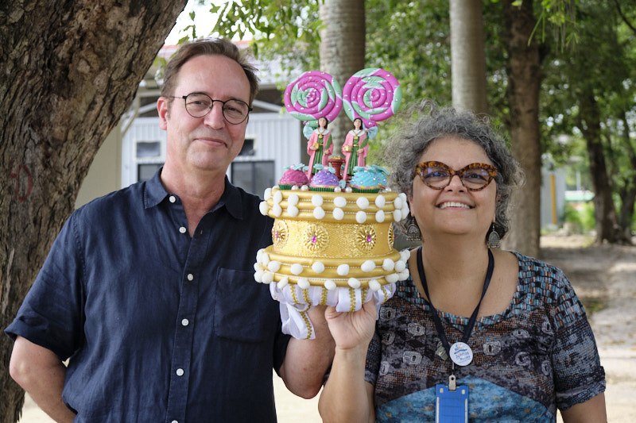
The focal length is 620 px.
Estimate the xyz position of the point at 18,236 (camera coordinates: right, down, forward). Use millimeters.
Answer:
(-1374, 117, 2824)

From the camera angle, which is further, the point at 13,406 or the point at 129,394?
the point at 13,406

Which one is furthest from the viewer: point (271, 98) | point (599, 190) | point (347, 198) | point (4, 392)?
point (599, 190)

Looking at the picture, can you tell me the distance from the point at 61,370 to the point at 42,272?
375 millimetres

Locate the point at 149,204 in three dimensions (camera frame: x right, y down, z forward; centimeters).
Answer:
(-65, -3, 236)

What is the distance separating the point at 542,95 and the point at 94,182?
10491mm

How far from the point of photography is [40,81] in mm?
2713

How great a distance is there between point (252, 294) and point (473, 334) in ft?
2.83

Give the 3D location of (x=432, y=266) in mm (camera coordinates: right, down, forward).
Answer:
(469, 224, 2512)

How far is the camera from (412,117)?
300 centimetres

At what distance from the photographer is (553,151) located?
18891mm

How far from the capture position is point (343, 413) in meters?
2.18

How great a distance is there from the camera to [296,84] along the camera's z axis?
2207mm

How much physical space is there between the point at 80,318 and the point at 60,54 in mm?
1211

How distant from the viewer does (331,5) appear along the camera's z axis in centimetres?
497

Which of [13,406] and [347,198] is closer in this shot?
[347,198]

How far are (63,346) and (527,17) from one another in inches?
370

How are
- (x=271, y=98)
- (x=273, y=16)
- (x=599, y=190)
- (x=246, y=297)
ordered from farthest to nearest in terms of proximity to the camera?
(x=599, y=190) → (x=271, y=98) → (x=273, y=16) → (x=246, y=297)

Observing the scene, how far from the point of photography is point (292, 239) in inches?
77.8

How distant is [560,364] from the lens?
2.41 m

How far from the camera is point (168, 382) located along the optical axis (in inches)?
84.9

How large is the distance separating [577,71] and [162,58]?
10426mm
